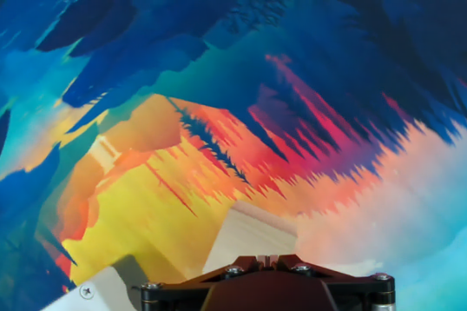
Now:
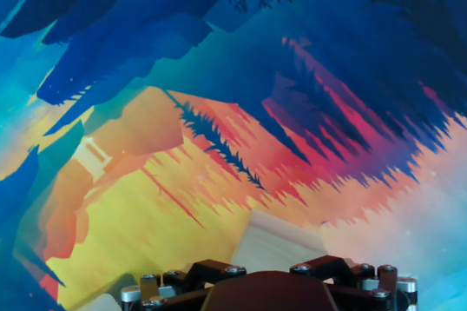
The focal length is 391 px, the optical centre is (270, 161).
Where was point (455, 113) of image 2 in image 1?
[414, 119]
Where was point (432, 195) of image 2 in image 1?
[395, 192]
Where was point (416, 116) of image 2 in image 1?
[380, 122]
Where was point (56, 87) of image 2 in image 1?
[78, 93]
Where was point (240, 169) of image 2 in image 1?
[228, 166]
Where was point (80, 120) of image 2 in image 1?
[96, 121]
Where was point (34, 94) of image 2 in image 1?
[59, 98]
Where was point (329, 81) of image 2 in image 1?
[305, 91]
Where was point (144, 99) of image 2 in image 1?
[150, 104]
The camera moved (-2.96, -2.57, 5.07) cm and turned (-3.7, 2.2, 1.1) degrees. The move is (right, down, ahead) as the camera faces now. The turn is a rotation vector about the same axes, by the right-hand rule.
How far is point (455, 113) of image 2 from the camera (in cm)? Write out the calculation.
In image 1: (414, 119)
Lens distortion: small
With the camera's turn undone = (414, 119) rotated by (3.7, -2.2, -1.1) degrees = (397, 91)
Parallax in x = 397 − 455 = -58 px
Pixels from centre = 397 − 270 = 127 px
Depth = (focal length × move right − pixels from centre × move ahead) / parallax = (391 × (-2.96) − 127 × 5.07) / (-58) = (-1157.36 − 643.89) / (-58) = -1801.25 / (-58) = 31.1 cm
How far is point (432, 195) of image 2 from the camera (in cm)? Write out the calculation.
In image 1: (395, 192)
Lens distortion: small
With the camera's turn undone = (395, 192) rotated by (3.7, -2.2, -1.1) degrees = (379, 164)
Parallax in x = 379 − 432 = -53 px
Pixels from centre = 379 − 270 = 109 px
Depth = (focal length × move right − pixels from centre × move ahead) / parallax = (391 × (-2.96) − 109 × 5.07) / (-53) = (-1157.36 − 552.63) / (-53) = -1709.99 / (-53) = 32.3 cm
